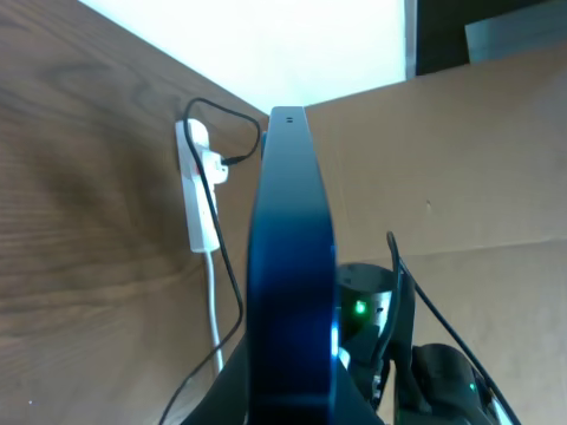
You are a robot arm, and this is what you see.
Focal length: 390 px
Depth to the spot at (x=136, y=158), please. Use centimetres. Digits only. 49.3
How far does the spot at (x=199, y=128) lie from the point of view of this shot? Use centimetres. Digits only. 60.6
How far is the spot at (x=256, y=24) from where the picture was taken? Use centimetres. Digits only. 56.3
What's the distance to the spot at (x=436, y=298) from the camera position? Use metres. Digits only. 0.887
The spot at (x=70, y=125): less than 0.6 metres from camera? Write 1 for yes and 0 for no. 1
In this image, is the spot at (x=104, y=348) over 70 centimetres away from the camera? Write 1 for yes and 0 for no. 0
